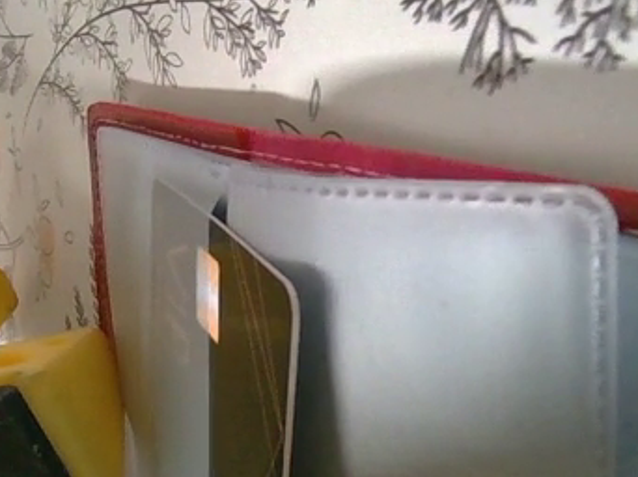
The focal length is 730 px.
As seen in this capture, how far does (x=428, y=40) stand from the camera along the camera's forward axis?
0.083 meters

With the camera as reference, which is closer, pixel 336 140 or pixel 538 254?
pixel 538 254

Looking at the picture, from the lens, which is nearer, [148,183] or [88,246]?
[148,183]

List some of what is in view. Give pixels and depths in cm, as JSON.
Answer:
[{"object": "card holder", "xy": [461, 433], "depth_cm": 7.3}]

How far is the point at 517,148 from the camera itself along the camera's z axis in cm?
7.4

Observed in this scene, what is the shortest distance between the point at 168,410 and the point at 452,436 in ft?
0.222

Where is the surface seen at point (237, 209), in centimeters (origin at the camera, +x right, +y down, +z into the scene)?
(-1.1, -0.4, 10.3)

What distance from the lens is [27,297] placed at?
0.216 metres

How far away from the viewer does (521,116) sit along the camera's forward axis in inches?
2.90

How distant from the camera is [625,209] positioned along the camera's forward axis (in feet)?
0.206

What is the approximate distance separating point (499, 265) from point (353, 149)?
28mm

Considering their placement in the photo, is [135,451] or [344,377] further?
[135,451]

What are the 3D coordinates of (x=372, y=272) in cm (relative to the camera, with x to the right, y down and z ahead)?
(0.6, 0.4, 8.2)

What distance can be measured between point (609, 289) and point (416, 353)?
2.2 centimetres

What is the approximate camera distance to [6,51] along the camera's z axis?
8.37 inches

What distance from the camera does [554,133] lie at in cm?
7.1

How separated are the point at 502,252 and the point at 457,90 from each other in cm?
2.0

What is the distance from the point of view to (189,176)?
116 millimetres
